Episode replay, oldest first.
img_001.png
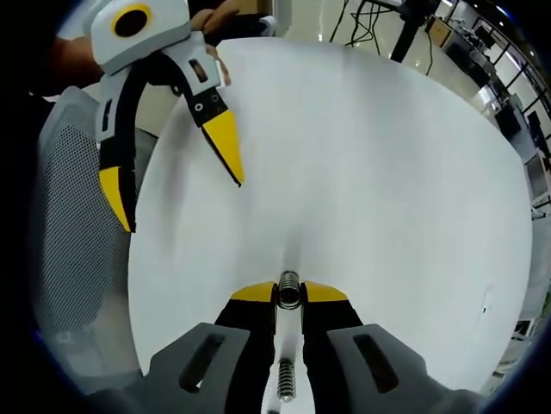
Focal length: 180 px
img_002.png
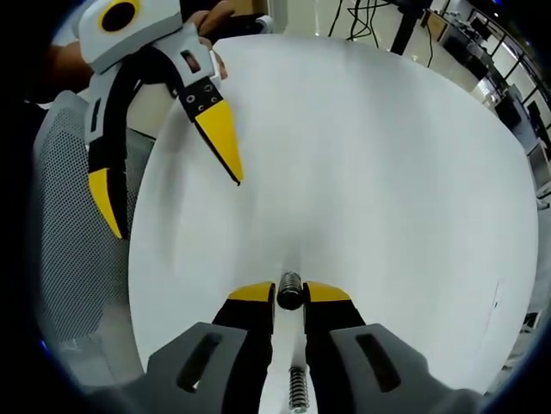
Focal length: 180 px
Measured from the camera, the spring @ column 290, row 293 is 98 mm away.
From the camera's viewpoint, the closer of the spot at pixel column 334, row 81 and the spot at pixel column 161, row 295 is the spot at pixel column 161, row 295.
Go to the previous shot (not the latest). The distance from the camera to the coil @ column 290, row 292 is 106 mm.
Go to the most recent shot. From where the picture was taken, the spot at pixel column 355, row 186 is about 162 mm away.
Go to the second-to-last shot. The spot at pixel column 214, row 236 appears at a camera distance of 168 mm.
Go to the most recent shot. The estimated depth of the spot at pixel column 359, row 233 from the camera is 152 mm.
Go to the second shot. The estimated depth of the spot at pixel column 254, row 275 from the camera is 147 mm.
